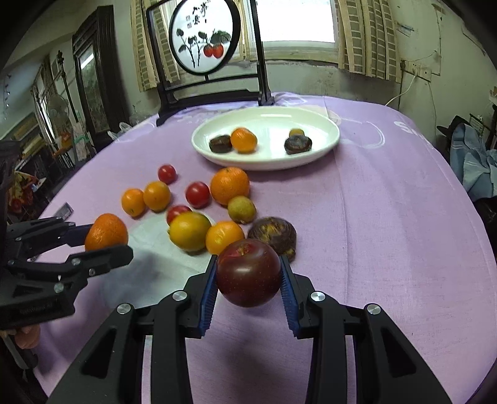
Prompt: Measured against the white oval plate at x=271, y=124, does the yellow fruit at x=189, y=229 sit left or right in the frame?
Response: left

Prompt: From the camera's view, does the dark wrinkled fruit at x=276, y=232 sit to the right or to the left of the yellow fruit at x=189, y=229?
Response: right

Prompt: Judging by depth from the camera, is the dark red apple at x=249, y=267 closer or farther than the dark wrinkled fruit at x=276, y=232?
Response: closer

Prompt: On the screen, which way vertically is the yellow fruit at x=189, y=229 from the white oval plate at x=271, y=124? Up or down?
Response: down

Prompt: Down or up in the picture: which way must the white oval plate at x=271, y=124 go to end up at the dark wrinkled fruit at x=276, y=232?
Response: down

Prompt: In terms of width, is the dark red apple larger than 0.8 in?
Response: yep

Prompt: in the photo, does the white oval plate at x=271, y=124 have to go down or up to get to the dark red apple?
Response: down

Prompt: From where the camera sits, is the white oval plate at x=271, y=124 closer or farther than the dark wrinkled fruit at x=276, y=232?
Response: farther

